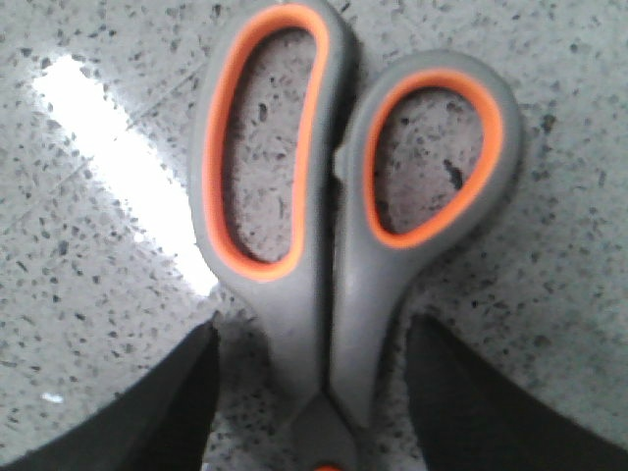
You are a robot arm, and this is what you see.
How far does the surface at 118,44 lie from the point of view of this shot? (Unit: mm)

124 mm

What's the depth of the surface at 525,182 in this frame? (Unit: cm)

12.5 cm

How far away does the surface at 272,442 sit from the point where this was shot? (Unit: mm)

128 mm

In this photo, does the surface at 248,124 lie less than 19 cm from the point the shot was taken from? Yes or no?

yes

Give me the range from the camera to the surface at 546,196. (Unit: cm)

12.5 cm

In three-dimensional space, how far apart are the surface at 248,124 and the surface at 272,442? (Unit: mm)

84 mm

